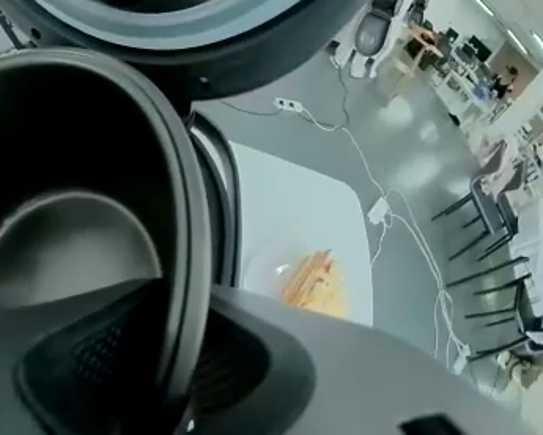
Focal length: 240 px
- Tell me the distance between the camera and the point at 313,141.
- 5.6 feet.
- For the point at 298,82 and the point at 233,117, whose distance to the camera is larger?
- The point at 298,82.
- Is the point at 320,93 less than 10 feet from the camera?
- Yep.
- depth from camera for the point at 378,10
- 6.6 feet.
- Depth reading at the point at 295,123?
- 5.6 feet.
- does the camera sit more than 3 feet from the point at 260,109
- Yep.
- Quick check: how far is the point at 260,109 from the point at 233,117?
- 0.8 feet.
